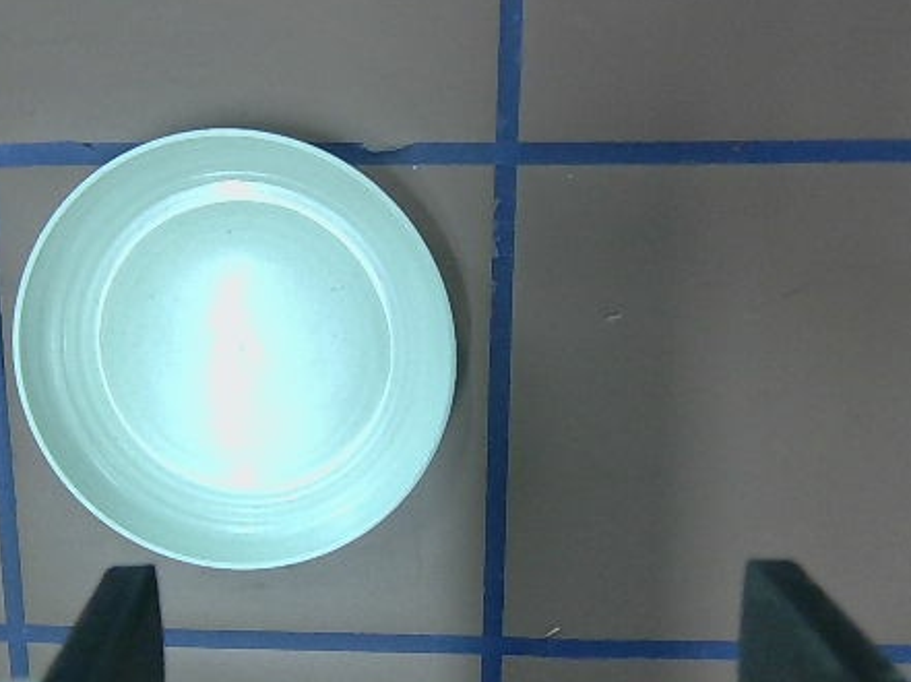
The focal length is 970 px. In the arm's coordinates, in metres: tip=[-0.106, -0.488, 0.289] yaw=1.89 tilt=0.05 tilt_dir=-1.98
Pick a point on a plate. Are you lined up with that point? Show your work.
Plate: at (236, 335)
Where the gripper would land: (441, 329)
Offset right in the image ≈ -0.093 m
Offset up in the image ≈ -0.005 m
Image right, in the arm's axes = (cos(yaw), sin(yaw)) = (cos(1.89), sin(1.89)) = (-0.314, 0.949)
Image up, in the arm's axes = (-sin(yaw), cos(yaw)) = (-0.949, -0.314)
Move = offset right × image right + offset up × image up = -0.093 × (-0.314, 0.949) + (-0.005) × (-0.949, -0.314) = (0.034, -0.087) m
Goal = tip + move = (-0.106, -0.488) + (0.034, -0.087) = (-0.072, -0.575) m
Distance to move = √(0.034² + (-0.087)²) = 0.093 m
Lined up (within 0.02 m)? 0.093 ≥ 0.02, so no
